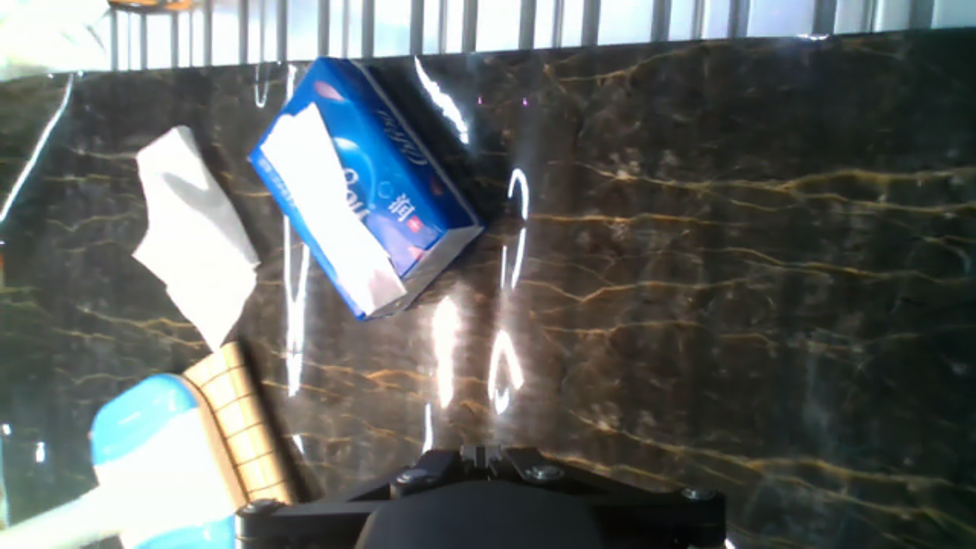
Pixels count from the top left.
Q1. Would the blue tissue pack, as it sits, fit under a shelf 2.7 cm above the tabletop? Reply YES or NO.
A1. NO.

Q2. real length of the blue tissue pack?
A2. ~14.5 cm.

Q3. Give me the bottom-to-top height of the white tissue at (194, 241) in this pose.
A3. ~3.2 cm.

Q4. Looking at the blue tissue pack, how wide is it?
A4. ~9.7 cm.

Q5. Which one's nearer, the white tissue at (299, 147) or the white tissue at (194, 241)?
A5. The white tissue at (299, 147).

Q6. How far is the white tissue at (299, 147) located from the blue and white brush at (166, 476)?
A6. ~30.6 cm.

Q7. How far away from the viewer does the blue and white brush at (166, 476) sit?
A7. ~55.6 cm.

